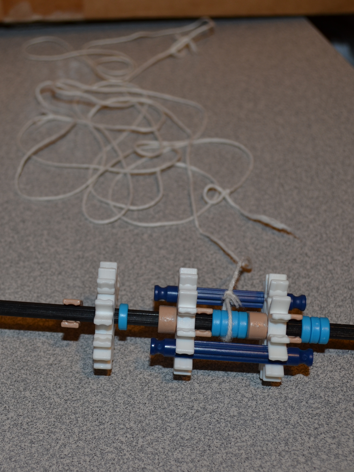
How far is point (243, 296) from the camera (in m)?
0.297
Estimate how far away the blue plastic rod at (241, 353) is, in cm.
27.9
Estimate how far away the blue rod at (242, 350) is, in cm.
27.9
